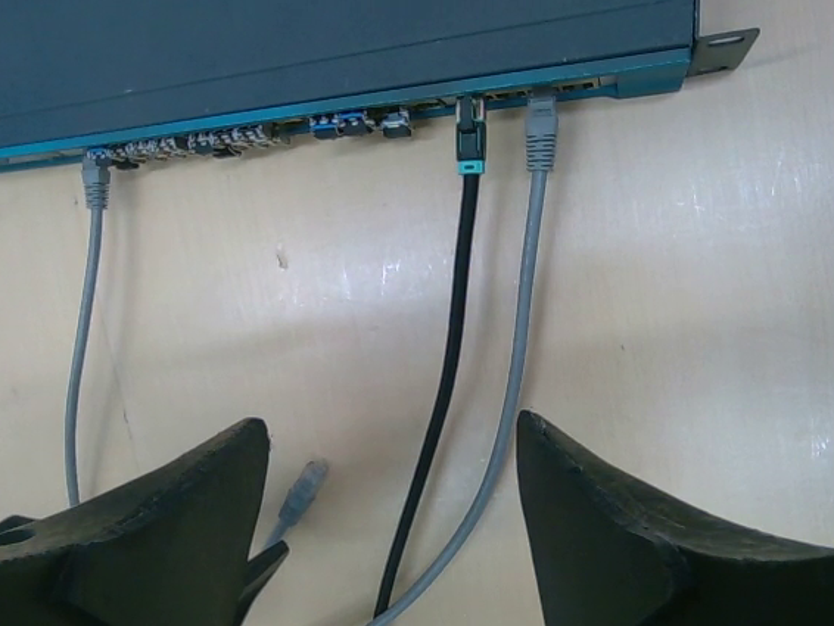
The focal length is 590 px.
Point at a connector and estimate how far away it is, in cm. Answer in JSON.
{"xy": [472, 109], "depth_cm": 23.8}
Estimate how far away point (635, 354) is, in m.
0.261
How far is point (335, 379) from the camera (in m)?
0.317
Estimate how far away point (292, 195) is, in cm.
30.9
